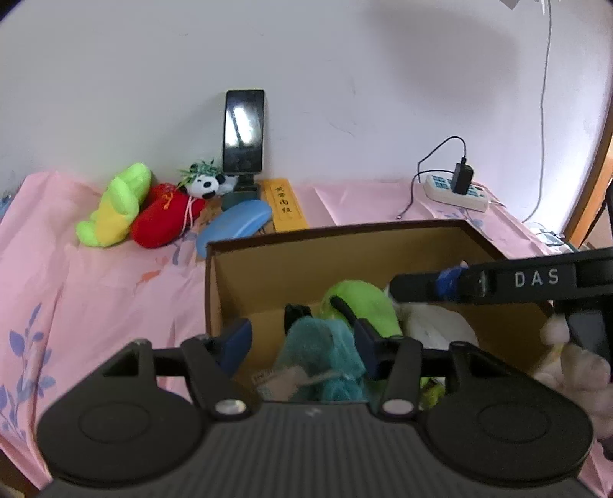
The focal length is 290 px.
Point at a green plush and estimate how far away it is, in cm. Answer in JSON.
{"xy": [360, 298], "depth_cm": 26.0}
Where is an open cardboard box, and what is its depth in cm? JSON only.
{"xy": [268, 275], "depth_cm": 29.4}
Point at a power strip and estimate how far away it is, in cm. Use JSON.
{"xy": [453, 199], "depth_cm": 60.8}
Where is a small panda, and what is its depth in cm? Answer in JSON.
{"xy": [203, 186], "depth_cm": 44.4}
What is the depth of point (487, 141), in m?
0.67
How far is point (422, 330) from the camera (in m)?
0.28
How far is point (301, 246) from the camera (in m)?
0.28
